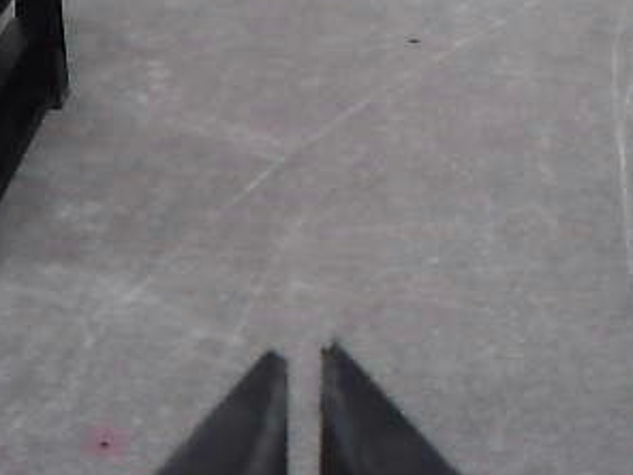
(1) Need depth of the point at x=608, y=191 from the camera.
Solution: 0.362 m
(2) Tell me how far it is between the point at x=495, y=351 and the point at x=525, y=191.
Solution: 0.086 m
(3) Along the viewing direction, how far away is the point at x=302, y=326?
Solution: 0.294 m
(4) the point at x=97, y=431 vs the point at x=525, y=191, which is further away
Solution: The point at x=525, y=191
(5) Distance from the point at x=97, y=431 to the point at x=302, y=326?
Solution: 0.068 m
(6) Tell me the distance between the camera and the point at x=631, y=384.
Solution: 0.287 m
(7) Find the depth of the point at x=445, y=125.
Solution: 0.390 m
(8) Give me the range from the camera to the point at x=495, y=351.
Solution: 0.292 m
